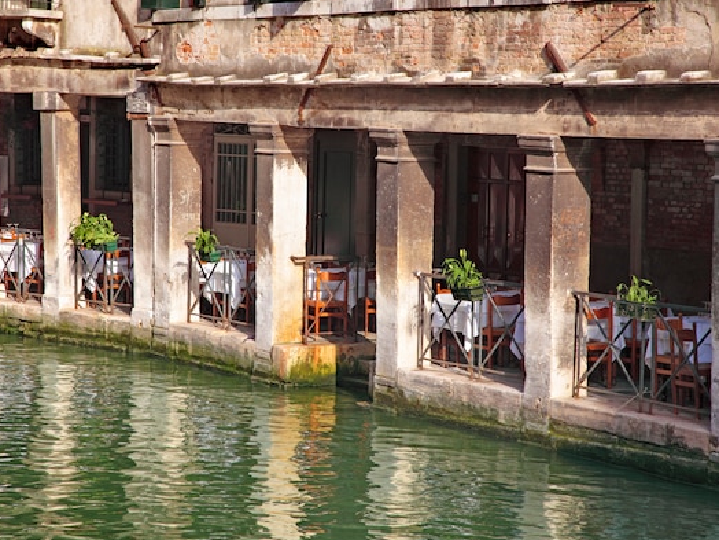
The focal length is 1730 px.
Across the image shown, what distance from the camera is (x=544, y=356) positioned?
52.4 ft

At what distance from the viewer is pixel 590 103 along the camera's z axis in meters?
15.4

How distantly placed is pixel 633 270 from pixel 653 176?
1075 mm

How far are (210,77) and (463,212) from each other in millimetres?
3667

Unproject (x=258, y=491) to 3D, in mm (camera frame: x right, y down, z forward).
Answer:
(-856, 1875, 14666)

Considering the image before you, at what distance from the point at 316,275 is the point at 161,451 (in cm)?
410

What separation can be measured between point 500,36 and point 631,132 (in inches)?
77.2

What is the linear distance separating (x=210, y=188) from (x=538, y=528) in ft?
41.8

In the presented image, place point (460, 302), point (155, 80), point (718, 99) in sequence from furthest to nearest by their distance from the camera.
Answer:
1. point (155, 80)
2. point (460, 302)
3. point (718, 99)

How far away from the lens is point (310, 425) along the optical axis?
678 inches

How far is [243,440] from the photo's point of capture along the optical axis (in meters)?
16.5

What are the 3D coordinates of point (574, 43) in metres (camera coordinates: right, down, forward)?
(1.94, -2.05, 15.65)

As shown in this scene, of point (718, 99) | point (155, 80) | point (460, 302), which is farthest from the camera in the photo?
point (155, 80)

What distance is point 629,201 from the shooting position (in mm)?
19627

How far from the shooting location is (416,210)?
17.5 metres

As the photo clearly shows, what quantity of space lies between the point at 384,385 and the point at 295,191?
2678 mm

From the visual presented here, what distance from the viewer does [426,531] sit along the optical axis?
13.4m

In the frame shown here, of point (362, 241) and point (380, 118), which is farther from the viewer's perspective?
point (362, 241)

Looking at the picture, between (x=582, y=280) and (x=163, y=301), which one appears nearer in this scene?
(x=582, y=280)

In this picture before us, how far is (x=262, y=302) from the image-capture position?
1935 centimetres

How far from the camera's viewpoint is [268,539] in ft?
43.3

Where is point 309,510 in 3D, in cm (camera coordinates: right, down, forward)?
(-41, 195, 1405)
